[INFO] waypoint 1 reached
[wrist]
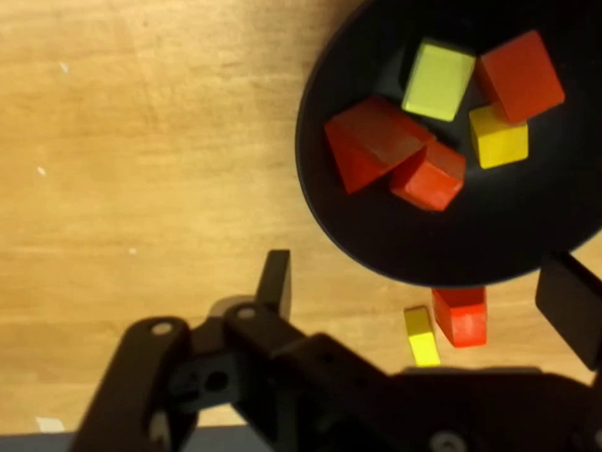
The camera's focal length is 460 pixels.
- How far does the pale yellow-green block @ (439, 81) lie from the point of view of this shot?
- 0.226 metres.
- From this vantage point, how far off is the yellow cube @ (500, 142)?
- 0.244 metres.
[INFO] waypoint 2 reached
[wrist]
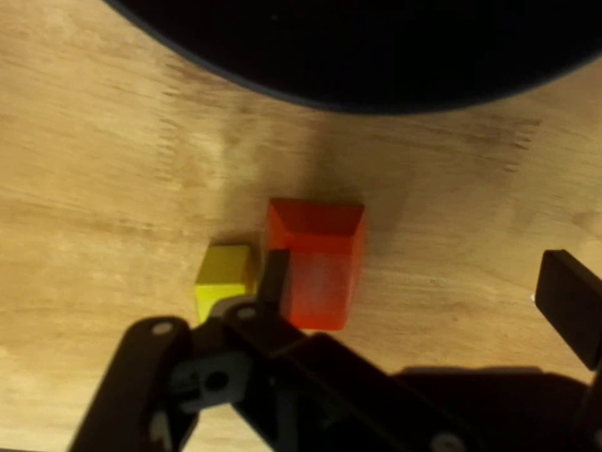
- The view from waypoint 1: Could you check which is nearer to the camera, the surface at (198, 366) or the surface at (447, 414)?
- The surface at (447, 414).
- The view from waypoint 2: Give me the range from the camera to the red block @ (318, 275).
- 0.160 metres.
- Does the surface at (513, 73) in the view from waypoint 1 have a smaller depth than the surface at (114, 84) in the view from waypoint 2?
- No.
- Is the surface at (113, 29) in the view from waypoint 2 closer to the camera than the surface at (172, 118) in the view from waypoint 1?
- Yes.
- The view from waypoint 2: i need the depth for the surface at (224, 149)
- 0.174 metres.
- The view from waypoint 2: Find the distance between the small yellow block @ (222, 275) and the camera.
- 0.172 metres.
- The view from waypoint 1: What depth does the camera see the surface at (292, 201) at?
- 0.307 metres.
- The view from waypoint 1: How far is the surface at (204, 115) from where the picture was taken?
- 0.278 metres.
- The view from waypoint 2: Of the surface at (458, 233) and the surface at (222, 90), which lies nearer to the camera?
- The surface at (222, 90).
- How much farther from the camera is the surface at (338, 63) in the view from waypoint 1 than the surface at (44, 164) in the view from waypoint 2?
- 0.034 metres.
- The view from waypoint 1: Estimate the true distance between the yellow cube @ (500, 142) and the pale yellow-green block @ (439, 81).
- 0.051 metres.
